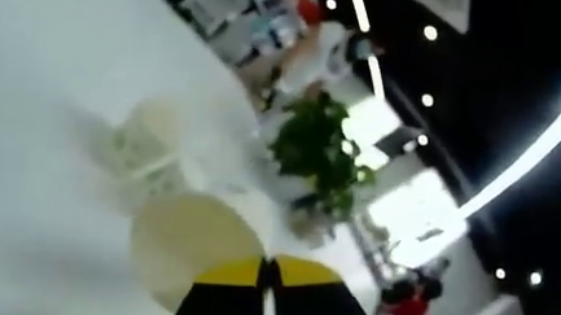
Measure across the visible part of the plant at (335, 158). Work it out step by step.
Physical size ≈ 28.7 cm
Endpoints: (289, 119), (365, 184)
Size in pixels = √((365 - 289)² + (184 - 119)²) = 100 px
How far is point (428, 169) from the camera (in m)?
4.96
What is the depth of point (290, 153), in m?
0.74
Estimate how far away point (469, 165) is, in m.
3.95
